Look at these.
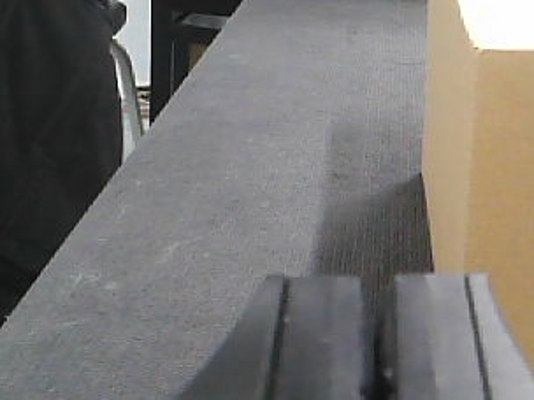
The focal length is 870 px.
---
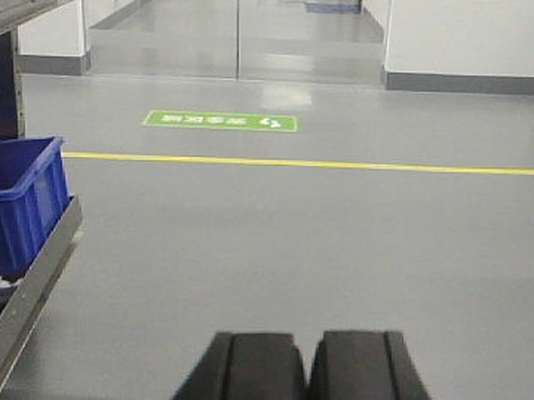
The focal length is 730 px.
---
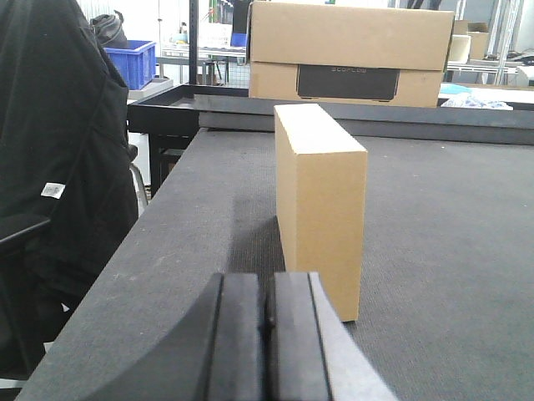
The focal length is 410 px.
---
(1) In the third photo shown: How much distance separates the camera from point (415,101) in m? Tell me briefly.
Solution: The camera is 1.014 m from point (415,101).
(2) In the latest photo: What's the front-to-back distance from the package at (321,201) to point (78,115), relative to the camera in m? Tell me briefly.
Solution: It's 0.546 m deeper.
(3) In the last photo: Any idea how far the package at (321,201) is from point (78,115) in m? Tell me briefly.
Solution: I'd say 0.707 m.
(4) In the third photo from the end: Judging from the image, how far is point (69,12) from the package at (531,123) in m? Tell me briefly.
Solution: My estimate is 0.703 m.
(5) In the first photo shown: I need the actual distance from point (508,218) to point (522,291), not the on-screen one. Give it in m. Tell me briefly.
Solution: Best guess: 0.031 m.
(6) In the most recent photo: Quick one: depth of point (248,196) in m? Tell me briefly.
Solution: Its depth is about 0.614 m.
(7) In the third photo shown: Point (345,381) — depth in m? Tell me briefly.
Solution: 0.071 m from the camera.
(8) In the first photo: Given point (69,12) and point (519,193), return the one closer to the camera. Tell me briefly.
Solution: I'd say point (519,193).
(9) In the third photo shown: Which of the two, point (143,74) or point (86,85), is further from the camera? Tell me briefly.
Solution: It's point (143,74).
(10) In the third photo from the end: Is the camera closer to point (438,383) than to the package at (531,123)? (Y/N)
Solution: Y
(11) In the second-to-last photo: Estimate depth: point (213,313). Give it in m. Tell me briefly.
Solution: It's 1.913 m away.
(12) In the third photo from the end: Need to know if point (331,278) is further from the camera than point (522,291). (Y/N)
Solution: N
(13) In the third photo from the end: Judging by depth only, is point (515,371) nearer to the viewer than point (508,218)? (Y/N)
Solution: Y
